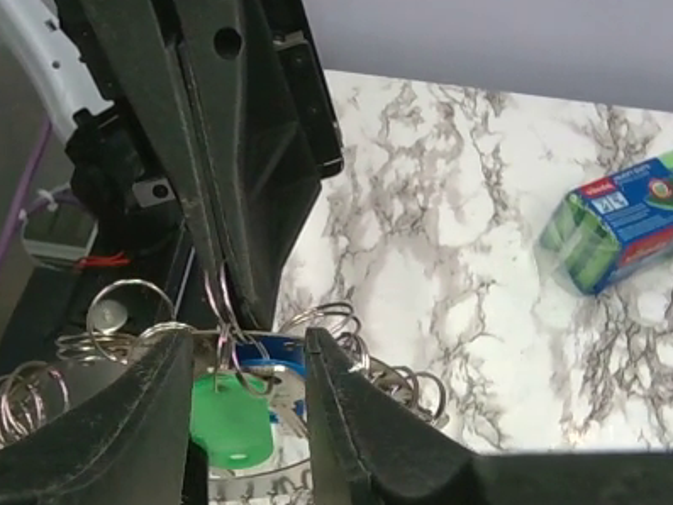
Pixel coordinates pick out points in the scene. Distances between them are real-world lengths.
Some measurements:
How far would I have to move to get from the point at (x=370, y=129) to the point at (x=580, y=309) in a straight line? Answer in a sentence. -> I'd say 26.0 centimeters.
How far would I have to move to get from the point at (x=27, y=217) to the point at (x=478, y=465) in a straight line? Answer in a sentence. -> I'd say 60.2 centimeters.
How far would I have to move to get from the point at (x=155, y=260) to the point at (x=316, y=158) in a straight line? Answer in a sentence. -> I'd say 34.8 centimeters.
which of the point at (x=478, y=465) and the point at (x=260, y=46) does the camera see from farther away
Answer in a sentence. -> It's the point at (x=260, y=46).
What's the camera's distance to the point at (x=580, y=309)? Tell me briefly. -> Maybe 56.9 centimeters.
Can you tell how far the point at (x=27, y=217) is from the camera? Tell me briefly. -> 56.7 centimeters, roughly.
Camera-to-point at (x=155, y=260) range? Tell me briefly. -> 55.0 centimeters, roughly.
What's the depth to the point at (x=316, y=158)? Tell me briefly. -> About 23.6 centimeters.
